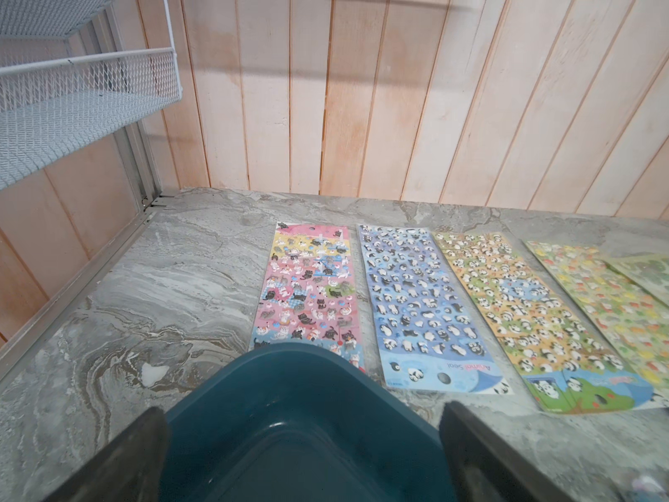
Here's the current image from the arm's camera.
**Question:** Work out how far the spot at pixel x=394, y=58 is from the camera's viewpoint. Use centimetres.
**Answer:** About 37.2 centimetres from the camera.

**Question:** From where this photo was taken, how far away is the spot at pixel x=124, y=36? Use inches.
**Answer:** Estimated at 13.3 inches.

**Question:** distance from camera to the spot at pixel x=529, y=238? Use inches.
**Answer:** It's roughly 15.8 inches from the lens.

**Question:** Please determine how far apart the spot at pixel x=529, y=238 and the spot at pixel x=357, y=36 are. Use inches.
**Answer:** Around 13.0 inches, point to point.

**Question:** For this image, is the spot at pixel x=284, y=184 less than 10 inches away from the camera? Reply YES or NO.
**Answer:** NO

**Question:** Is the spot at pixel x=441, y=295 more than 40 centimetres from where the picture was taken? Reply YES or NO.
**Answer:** NO

